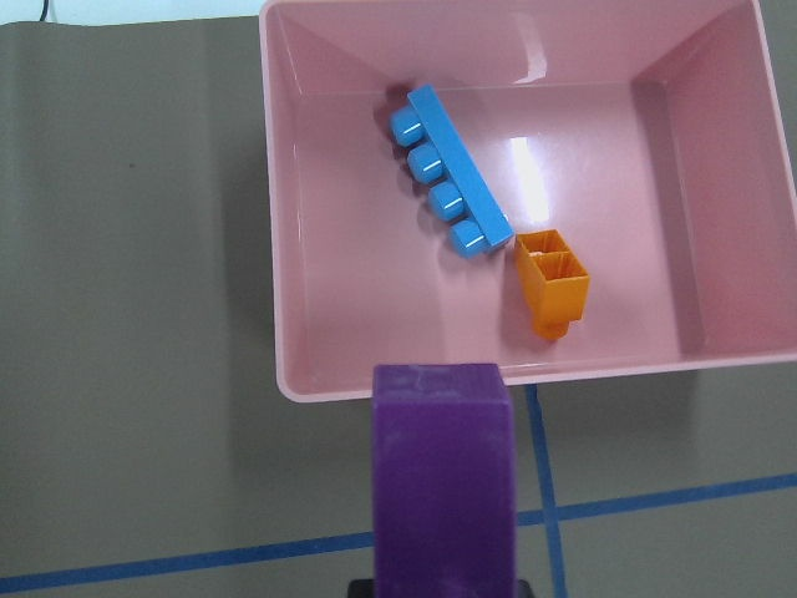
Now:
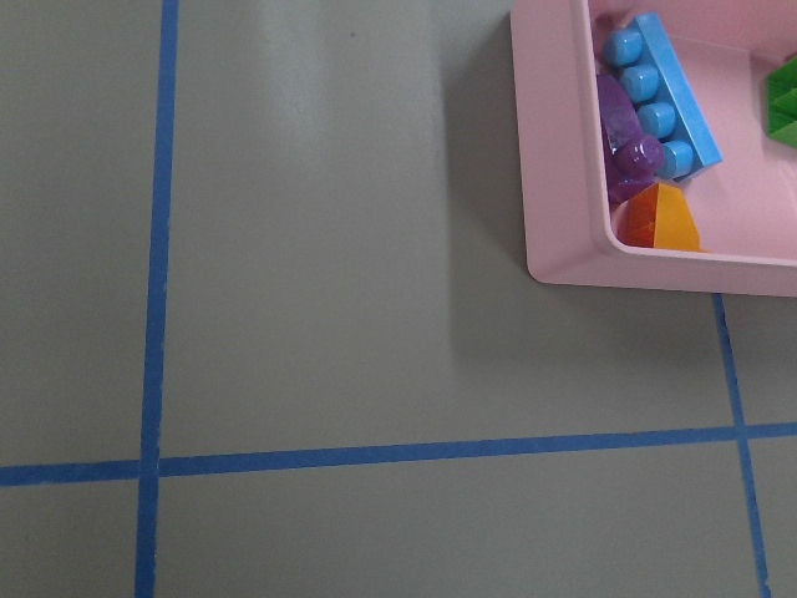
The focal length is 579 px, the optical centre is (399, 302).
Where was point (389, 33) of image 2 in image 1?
[166, 156]
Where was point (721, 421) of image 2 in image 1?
[529, 505]
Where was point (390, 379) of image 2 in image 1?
[170, 496]
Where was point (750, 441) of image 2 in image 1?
[561, 523]
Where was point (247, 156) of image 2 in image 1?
[33, 305]
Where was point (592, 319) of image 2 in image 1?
hidden
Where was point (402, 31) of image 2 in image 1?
[180, 152]
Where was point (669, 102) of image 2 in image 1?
[451, 181]
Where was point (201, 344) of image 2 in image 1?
out of view
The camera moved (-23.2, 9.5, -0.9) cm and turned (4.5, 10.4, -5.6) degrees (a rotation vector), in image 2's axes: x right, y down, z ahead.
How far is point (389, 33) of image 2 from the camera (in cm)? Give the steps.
Same point in image 1: (166, 156)
Lens distortion: small
Without the rotation = (166, 156) rotated by (-4.5, -10.4, 5.6) degrees = (54, 163)
Shift in x = 54 - 389 = -335 px
Pixels from centre = 54 - 399 = -345 px
Depth = (focal length * move right - pixels from centre * move ahead) / shift = (579 * (-23.2) - (-345) * (-0.9)) / (-335) = (-13432.8 - 310.5) / (-335) = -13743.3 / (-335) = 41.0 cm
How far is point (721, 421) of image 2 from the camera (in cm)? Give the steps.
Same point in image 1: (529, 505)
Lens distortion: small
Without the rotation = (529, 505) rotated by (-4.5, -10.4, 5.6) degrees = (402, 560)
Shift in x = 402 - 721 = -319 px
Pixels from centre = 402 - 399 = 3 px
Depth = (focal length * move right - pixels from centre * move ahead) / shift = (579 * (-23.2) - 3 * (-0.9)) / (-319) = (-13432.8 - (-2.7)) / (-319) = -13430.1 / (-319) = 42.1 cm
